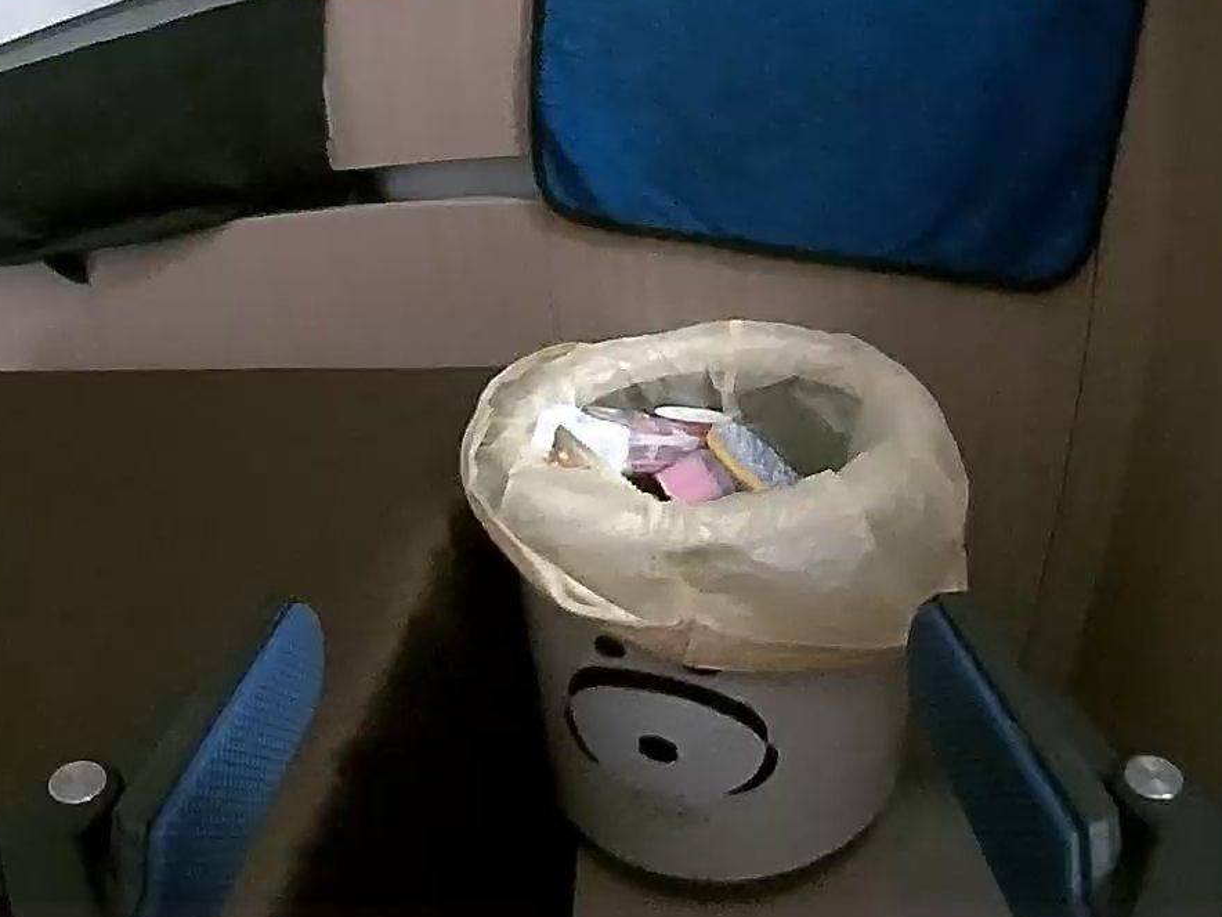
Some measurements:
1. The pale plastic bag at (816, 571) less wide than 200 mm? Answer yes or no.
no
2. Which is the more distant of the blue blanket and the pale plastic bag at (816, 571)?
the blue blanket
